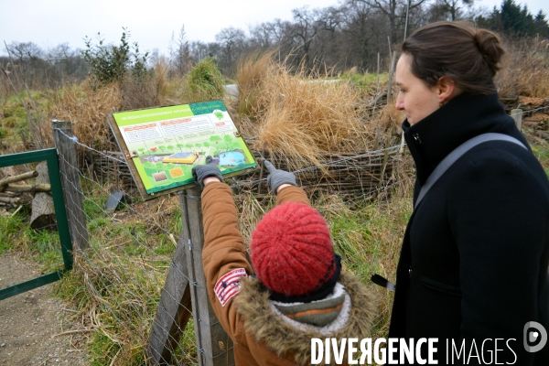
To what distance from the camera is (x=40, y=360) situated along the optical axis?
265 centimetres

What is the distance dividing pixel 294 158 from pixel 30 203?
129 inches

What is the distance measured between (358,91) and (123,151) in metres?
6.19

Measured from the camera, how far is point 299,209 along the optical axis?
1113 millimetres

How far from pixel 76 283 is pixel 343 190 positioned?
9.82ft

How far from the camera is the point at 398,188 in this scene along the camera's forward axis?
12.5ft

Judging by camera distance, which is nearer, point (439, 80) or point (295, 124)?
point (439, 80)

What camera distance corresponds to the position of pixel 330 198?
14.7 ft

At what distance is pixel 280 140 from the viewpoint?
4.68 metres

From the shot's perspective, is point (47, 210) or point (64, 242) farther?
point (47, 210)

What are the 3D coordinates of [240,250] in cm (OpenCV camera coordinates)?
(-12, 23, 131)

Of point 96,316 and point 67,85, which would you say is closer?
point 96,316

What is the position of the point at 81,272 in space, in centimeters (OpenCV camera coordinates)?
(-159, 73, 320)

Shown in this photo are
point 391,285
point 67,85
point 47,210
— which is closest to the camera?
point 391,285

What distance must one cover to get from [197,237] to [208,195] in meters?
0.30

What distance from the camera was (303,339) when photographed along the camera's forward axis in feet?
3.39

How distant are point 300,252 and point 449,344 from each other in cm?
66

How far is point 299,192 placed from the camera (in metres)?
1.55

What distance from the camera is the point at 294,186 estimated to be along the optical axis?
1620 mm

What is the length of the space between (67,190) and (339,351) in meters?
2.69

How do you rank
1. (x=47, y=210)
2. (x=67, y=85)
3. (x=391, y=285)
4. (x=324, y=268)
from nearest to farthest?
(x=324, y=268)
(x=391, y=285)
(x=47, y=210)
(x=67, y=85)

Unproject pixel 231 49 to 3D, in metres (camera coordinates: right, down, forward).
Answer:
(-2.44, -7.48, 21.80)

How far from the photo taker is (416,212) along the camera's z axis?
128cm
